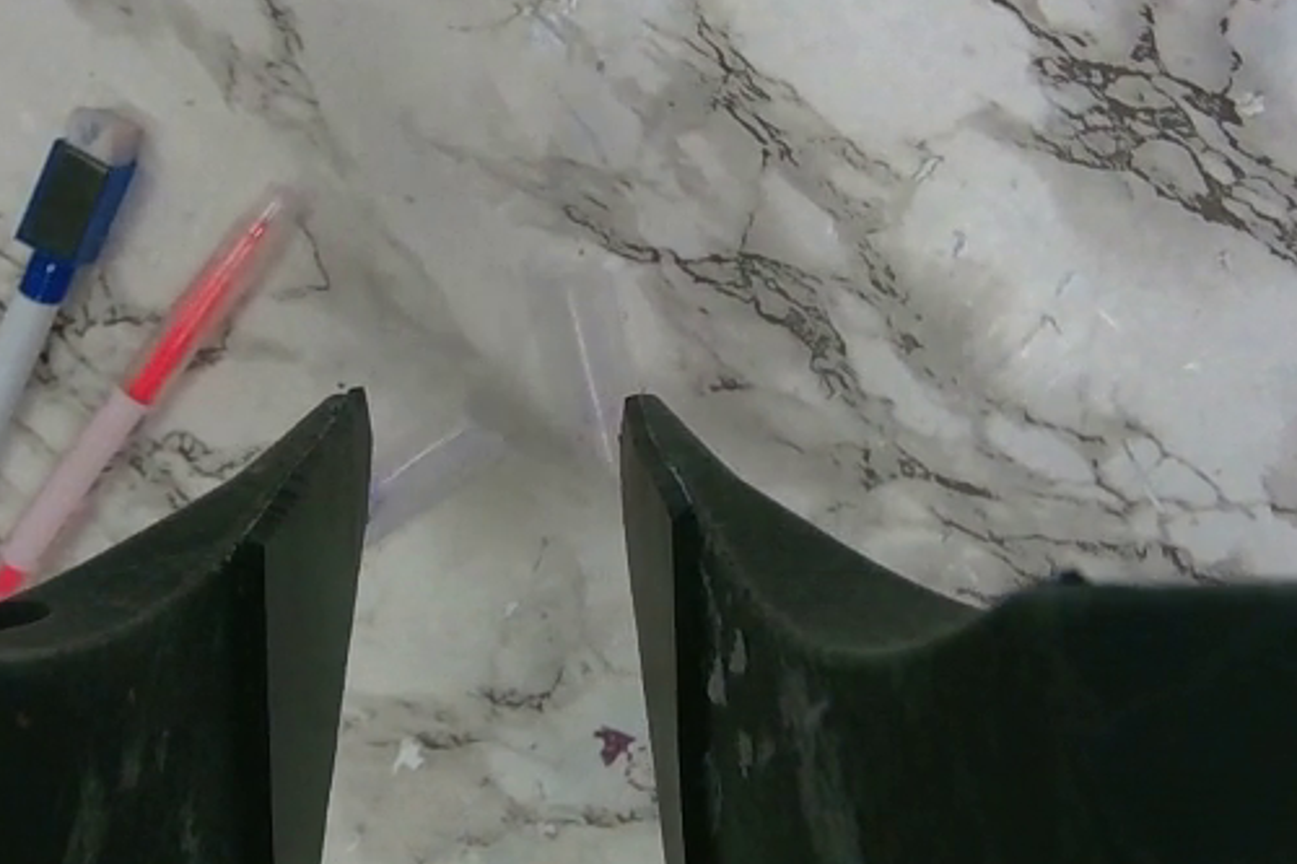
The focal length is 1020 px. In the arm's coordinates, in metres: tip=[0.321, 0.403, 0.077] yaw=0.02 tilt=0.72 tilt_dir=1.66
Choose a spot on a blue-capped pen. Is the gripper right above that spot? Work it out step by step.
Blue-capped pen: pixel (89, 169)
Going straight down, the gripper lands at: (523, 336)
Offset right in the picture ≈ -0.081 m
Offset up in the picture ≈ 0.036 m
Picture right, in the arm's axes = (cos(yaw), sin(yaw)) = (cos(0.02), sin(0.02)) = (1.000, 0.020)
Picture up, in the arm's axes = (-sin(yaw), cos(yaw)) = (-0.020, 1.000)
Move = offset right × picture right + offset up × picture up = -0.081 × (1.000, 0.020) + 0.036 × (-0.020, 1.000) = (-0.082, 0.034) m
Target = tip + move = (0.321, 0.403) + (-0.082, 0.034) = (0.239, 0.437) m
Distance to move = √((-0.082)² + 0.034²) = 0.089 m
Lined up (within 0.02 m)? 0.089 ≥ 0.02, so no
